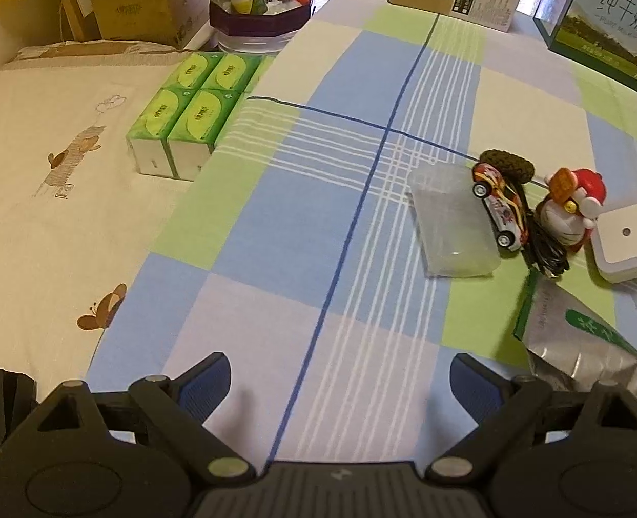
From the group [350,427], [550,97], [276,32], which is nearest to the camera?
[350,427]

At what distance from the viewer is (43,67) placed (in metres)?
0.836

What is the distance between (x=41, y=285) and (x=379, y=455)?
59.8cm

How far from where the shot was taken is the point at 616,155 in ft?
1.073

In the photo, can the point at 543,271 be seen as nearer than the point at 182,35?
Yes

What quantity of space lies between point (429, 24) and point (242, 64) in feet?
1.197

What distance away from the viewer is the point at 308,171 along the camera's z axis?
279mm

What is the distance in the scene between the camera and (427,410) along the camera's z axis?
0.196 m

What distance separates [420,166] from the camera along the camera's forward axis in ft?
0.948

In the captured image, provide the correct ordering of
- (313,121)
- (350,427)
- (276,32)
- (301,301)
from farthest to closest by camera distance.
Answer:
(276,32), (313,121), (301,301), (350,427)

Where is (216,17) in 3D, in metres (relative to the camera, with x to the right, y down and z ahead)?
(-0.290, -0.664, 0.876)

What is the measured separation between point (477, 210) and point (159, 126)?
505 millimetres

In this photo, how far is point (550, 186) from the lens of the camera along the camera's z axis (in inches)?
9.17

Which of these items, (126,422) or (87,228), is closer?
(126,422)

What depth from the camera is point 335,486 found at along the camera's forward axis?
0.055m

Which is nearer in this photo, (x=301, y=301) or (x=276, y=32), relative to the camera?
(x=301, y=301)

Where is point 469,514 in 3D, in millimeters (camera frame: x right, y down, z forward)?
(23, 40, 46)

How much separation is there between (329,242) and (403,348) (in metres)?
0.083

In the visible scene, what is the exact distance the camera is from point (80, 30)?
32.85 inches

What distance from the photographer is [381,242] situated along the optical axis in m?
0.251

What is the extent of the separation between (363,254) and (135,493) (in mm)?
209

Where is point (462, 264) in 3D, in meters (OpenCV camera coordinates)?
(0.094, 0.003, 0.238)

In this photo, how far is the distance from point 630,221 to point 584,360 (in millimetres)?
140
